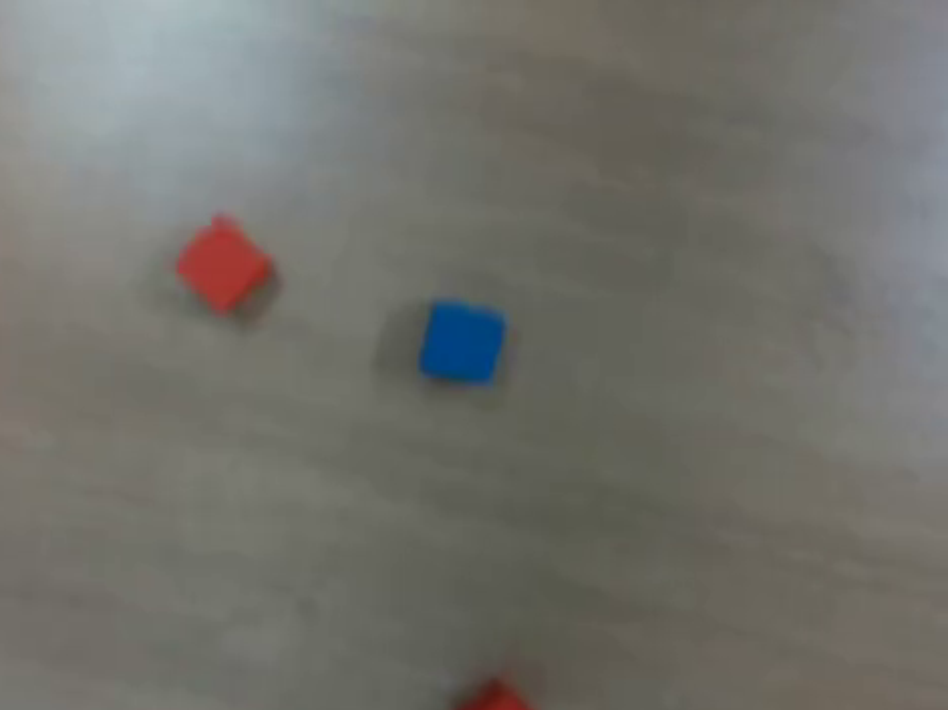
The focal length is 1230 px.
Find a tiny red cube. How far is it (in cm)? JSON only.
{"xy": [224, 266], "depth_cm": 44.0}
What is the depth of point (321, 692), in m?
0.49
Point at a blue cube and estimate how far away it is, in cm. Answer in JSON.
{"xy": [461, 336], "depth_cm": 43.8}
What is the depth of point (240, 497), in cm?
48.0
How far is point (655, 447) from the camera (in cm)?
46.5
